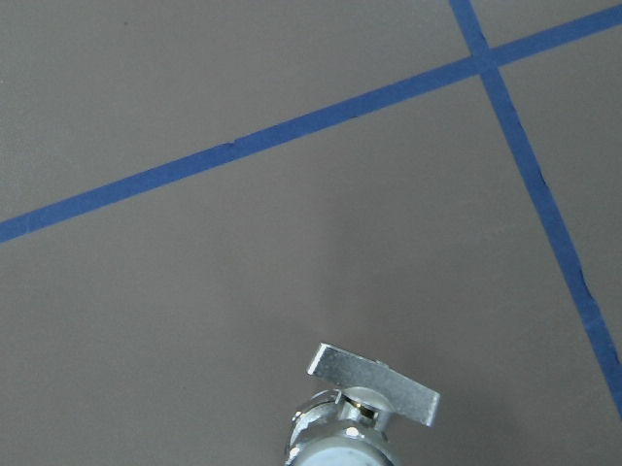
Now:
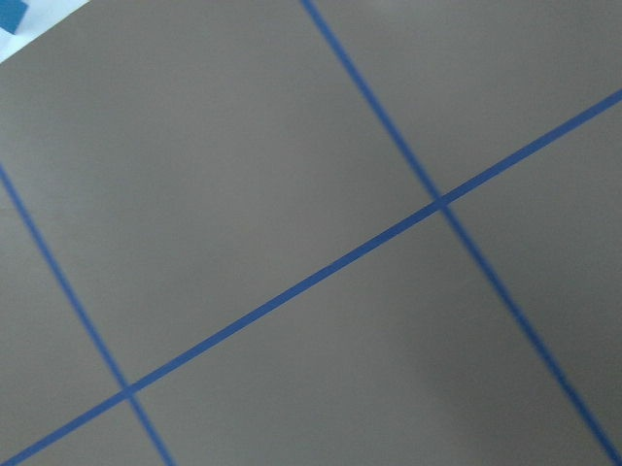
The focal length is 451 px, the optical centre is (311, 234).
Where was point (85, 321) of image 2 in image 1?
out of view
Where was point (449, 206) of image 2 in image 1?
[500, 70]
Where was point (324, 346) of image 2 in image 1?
[182, 310]
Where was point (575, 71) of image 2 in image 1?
out of view
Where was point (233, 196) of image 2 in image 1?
out of view
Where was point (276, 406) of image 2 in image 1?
[53, 420]
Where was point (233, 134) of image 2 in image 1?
out of view
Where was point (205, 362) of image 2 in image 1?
out of view
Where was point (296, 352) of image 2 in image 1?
[122, 313]
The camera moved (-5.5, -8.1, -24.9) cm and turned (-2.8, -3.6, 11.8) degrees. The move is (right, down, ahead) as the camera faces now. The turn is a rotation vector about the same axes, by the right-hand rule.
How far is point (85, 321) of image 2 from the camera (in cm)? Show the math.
In image 1: out of view, so can't triangulate
Depth ≈ 50.4 cm
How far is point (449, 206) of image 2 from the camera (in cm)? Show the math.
In image 1: (500, 70)
Lens distortion: small
Corrected for the turn = (500, 70) rotated by (2.8, 3.6, -11.8) degrees = (496, 0)
Parallax in y = 0 − 206 = -206 px
Pixels from centre = 0 − 234 = -234 px
Depth = (focal length × move down − pixels from centre × move ahead) ÷ parallax = (451 × (-8.1) − (-234) × (-24.9)) ÷ (-206) = (-3653.1 − 5826.6) ÷ (-206) = -9479.7 ÷ (-206) = 46.0 cm
